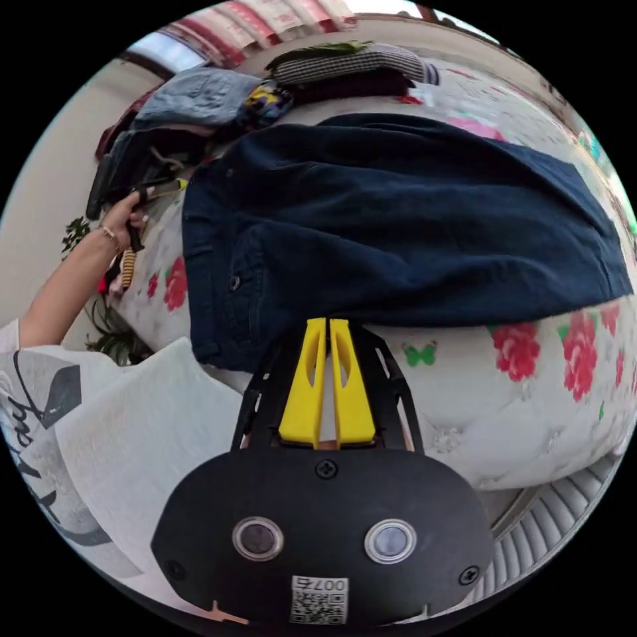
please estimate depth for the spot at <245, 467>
Around 4.4 cm
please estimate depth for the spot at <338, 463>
Around 4.5 cm
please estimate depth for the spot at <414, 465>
Around 4.2 cm
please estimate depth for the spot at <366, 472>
Around 4.2 cm
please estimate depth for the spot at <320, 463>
Around 4.6 cm
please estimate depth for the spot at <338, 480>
Around 4.1 cm
